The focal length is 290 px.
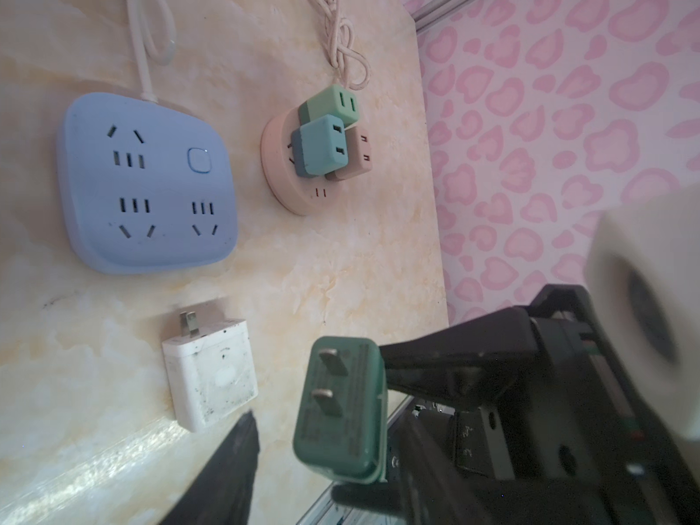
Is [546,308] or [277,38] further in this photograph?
[277,38]

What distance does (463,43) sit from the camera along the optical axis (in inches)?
27.31

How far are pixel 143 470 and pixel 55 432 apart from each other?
58mm

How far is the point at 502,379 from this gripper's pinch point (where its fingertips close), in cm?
8.4

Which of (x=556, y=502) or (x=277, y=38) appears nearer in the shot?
(x=556, y=502)

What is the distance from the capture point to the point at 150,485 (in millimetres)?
182

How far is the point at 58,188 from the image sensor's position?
0.155 metres

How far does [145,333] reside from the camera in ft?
0.611

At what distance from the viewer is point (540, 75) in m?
0.626

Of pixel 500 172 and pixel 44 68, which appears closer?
pixel 44 68

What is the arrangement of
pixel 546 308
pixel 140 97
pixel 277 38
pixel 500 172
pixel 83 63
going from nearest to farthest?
1. pixel 546 308
2. pixel 83 63
3. pixel 140 97
4. pixel 277 38
5. pixel 500 172

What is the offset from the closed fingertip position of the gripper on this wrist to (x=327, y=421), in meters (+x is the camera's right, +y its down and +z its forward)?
(0.001, -0.002, 0.002)

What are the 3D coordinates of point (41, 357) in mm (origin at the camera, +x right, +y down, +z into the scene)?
(-166, 48, 144)

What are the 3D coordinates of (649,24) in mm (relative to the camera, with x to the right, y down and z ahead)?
(503, -376, 542)

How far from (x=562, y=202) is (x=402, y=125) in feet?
1.170

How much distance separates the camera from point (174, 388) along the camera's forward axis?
0.615 ft

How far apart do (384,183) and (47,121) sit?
16.17 inches

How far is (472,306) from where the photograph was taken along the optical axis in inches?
29.36

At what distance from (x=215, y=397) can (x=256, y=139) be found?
0.706 feet

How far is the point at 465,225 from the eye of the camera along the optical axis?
0.732 metres

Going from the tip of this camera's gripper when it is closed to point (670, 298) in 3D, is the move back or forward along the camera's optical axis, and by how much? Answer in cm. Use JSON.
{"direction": "back", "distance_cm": 3.3}

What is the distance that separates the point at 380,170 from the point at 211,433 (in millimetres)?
406

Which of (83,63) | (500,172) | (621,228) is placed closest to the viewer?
(621,228)

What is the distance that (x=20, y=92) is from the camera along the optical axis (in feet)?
0.475

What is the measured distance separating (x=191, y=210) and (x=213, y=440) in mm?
165

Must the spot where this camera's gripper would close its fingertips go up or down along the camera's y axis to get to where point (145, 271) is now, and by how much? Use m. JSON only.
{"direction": "up", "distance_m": 0.046}

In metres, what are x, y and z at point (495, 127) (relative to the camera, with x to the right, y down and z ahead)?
(0.317, -0.280, 0.679)
